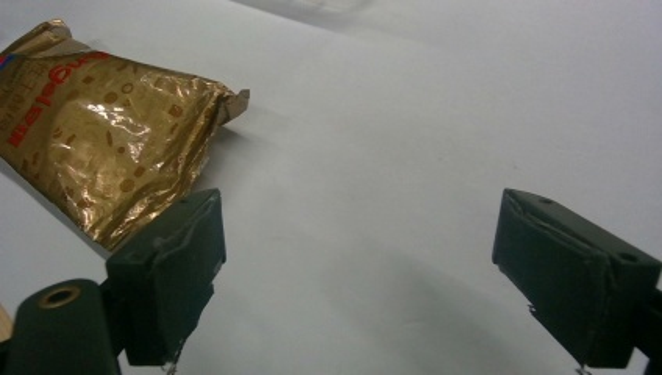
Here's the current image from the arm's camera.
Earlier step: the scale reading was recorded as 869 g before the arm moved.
Can you tell how far the point at (x=213, y=97) is from the camera in inches? Answer: 6.3
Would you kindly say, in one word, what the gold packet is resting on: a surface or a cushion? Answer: Surface
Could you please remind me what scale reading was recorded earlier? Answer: The recorded scale reading was 869 g.
Distance between the point at (x=573, y=88) and the bag seen at (x=102, y=133) please
In inches, please. Answer: 9.4
In terms of depth, which comes first from the camera: the point at (x=347, y=44) or the bag seen at (x=102, y=133)? Answer: bag seen at (x=102, y=133)
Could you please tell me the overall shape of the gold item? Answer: Roughly rectangular and puffy
Check whether the point at (x=573, y=88) lies at a greater depth than the point at (x=228, y=264). Return a boolean. Answer: True
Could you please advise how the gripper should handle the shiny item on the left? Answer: Please grip it gently so that its thin wrapping and contents are not crushed.
